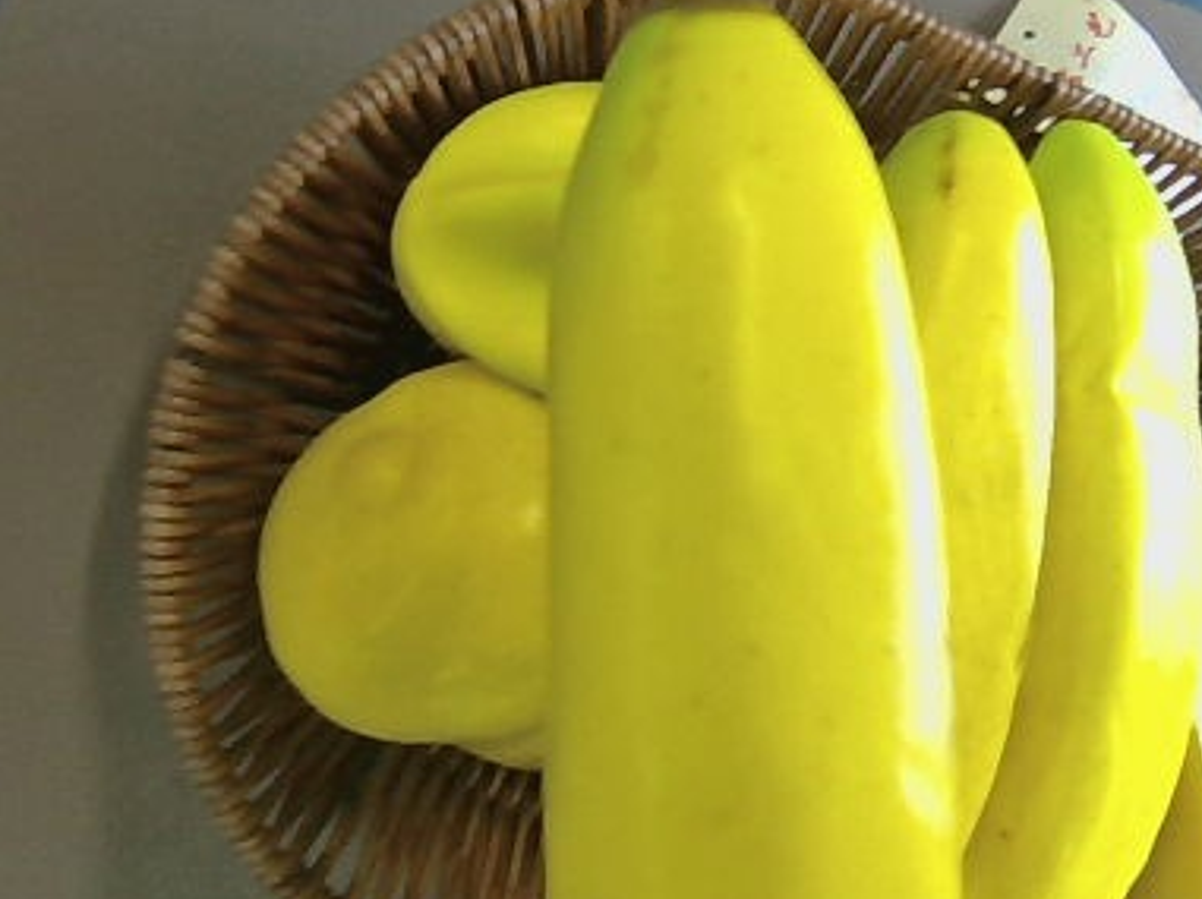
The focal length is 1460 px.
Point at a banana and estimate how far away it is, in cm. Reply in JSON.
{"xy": [752, 853], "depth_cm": 12.1}
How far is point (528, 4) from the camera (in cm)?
26.7
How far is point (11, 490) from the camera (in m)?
0.332
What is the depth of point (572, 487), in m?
0.137
